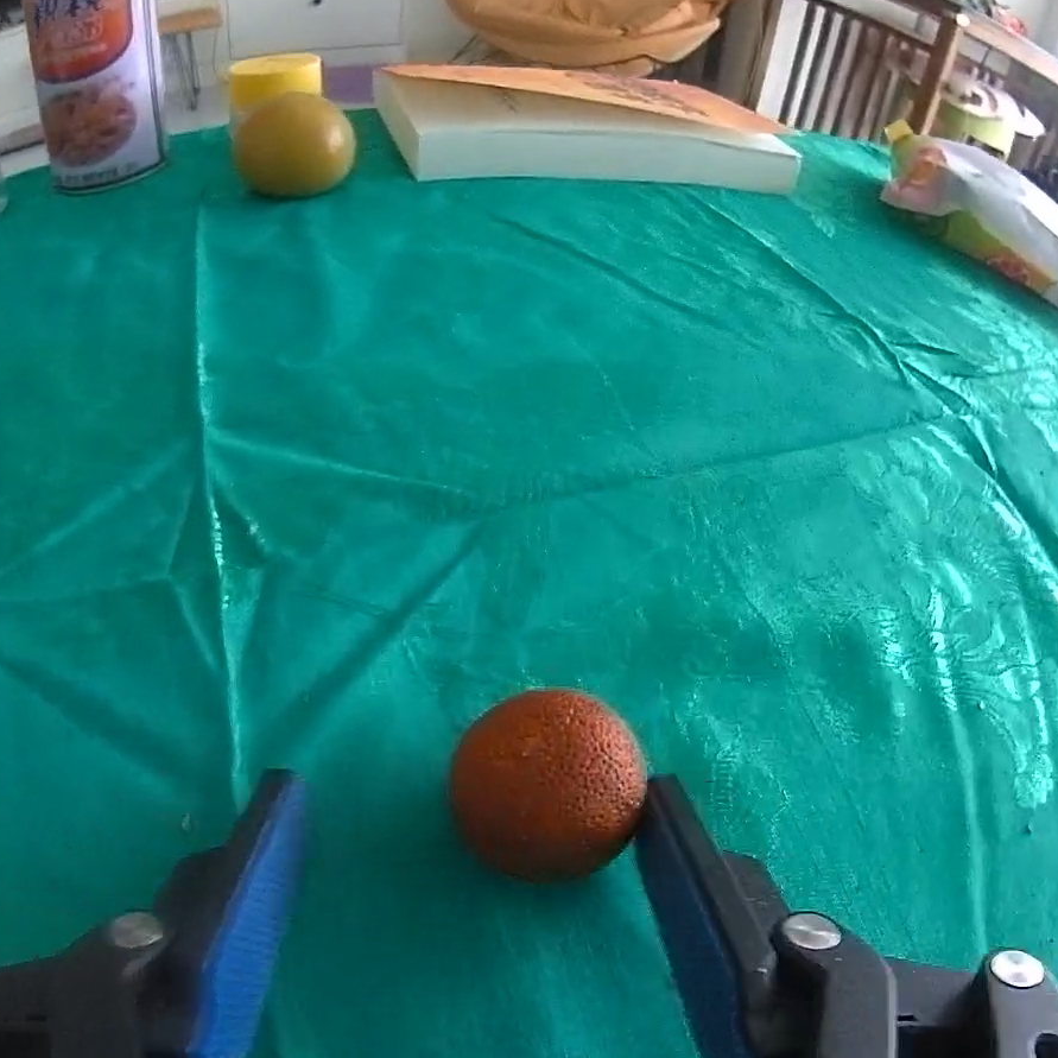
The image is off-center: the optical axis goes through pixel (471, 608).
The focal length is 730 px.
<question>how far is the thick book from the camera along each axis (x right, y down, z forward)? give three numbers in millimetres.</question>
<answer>(-3, -216, 282)</answer>
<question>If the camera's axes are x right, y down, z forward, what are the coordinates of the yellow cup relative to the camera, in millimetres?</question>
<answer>(-96, -242, 270)</answer>
